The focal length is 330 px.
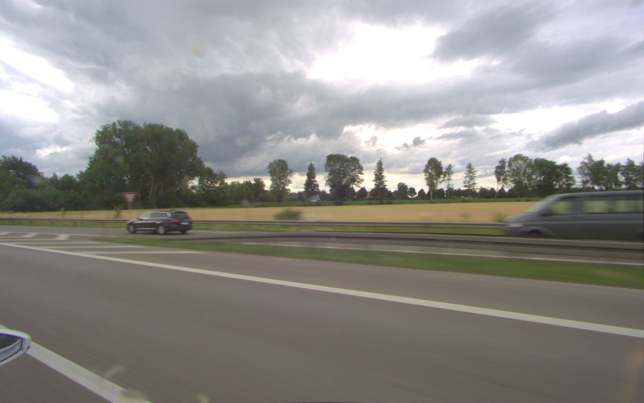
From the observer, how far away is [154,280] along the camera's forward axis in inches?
277

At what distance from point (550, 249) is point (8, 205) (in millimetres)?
93067

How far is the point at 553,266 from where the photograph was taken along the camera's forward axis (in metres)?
8.59

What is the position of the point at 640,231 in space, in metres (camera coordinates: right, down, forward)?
(9.42, 0.68, 9.76)

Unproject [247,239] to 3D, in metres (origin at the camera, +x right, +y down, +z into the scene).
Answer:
(-2.71, 1.11, 11.89)

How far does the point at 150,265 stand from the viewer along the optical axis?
880 centimetres

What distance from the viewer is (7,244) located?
1437 centimetres

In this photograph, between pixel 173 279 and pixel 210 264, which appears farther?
pixel 210 264

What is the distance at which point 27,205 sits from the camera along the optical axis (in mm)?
70802

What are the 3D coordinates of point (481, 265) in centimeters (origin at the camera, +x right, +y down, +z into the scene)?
(385, 134, 797)

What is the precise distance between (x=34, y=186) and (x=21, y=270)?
91.9 meters

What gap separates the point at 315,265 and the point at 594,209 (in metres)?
8.95

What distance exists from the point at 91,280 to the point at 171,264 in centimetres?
224

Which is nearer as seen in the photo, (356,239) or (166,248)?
(356,239)

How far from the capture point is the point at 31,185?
77.8 meters

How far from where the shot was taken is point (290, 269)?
828cm

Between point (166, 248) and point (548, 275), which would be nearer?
point (548, 275)

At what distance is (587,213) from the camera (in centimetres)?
1064

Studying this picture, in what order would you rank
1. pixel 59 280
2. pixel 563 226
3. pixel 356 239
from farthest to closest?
1. pixel 563 226
2. pixel 356 239
3. pixel 59 280

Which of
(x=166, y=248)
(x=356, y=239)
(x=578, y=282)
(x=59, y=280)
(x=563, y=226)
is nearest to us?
(x=578, y=282)

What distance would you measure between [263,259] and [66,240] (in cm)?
1262

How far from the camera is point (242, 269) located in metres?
8.26

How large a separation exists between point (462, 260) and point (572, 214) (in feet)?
15.2
